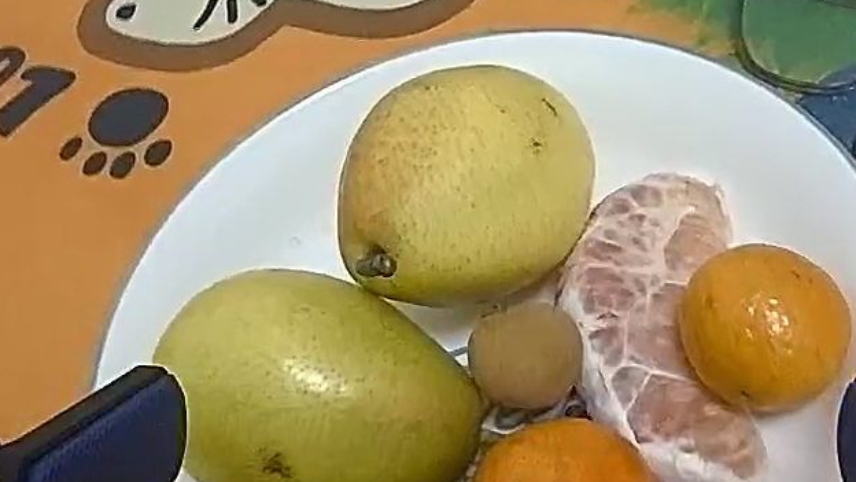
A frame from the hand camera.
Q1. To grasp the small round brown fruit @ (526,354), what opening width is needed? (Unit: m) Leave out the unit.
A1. 0.026

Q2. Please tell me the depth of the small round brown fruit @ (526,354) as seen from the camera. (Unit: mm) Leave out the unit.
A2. 229

